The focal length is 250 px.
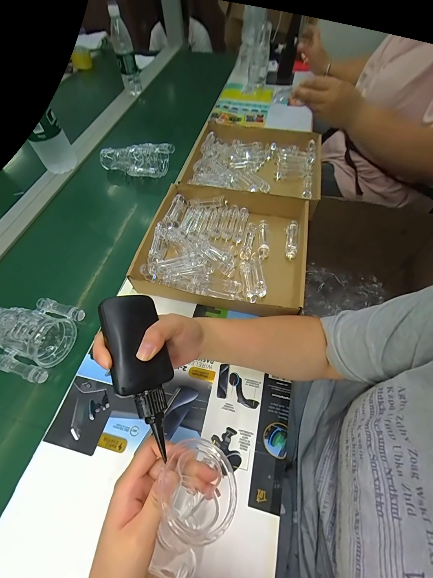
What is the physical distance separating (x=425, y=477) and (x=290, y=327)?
19.5cm

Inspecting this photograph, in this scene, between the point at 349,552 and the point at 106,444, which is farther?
the point at 106,444

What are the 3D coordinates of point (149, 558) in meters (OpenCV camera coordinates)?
(-0.054, 0.216, 0.202)

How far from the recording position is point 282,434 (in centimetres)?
36.1

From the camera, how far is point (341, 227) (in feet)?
2.627

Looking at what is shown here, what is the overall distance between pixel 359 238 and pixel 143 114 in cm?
96.1

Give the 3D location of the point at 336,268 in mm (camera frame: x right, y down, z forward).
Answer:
(445, -76, 948)

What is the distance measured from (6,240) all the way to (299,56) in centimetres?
141.0

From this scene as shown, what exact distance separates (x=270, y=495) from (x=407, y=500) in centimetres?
16.2

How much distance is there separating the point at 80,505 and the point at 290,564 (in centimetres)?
32.2

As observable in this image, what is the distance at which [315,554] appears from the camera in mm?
366

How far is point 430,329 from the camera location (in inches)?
9.50

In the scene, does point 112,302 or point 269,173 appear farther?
point 269,173

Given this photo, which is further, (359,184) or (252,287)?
(359,184)

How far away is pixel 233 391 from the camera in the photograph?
0.393 m

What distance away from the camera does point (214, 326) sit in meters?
0.318

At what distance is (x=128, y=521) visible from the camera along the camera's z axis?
206mm

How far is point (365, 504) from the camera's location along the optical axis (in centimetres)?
24.6

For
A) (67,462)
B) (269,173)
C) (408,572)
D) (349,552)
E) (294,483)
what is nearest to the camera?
(408,572)

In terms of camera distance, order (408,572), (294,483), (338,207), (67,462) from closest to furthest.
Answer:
(408,572), (67,462), (294,483), (338,207)

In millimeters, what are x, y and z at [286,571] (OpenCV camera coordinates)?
(104, 421, 379)

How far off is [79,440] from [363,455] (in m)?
0.365

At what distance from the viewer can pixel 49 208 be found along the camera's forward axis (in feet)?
2.057
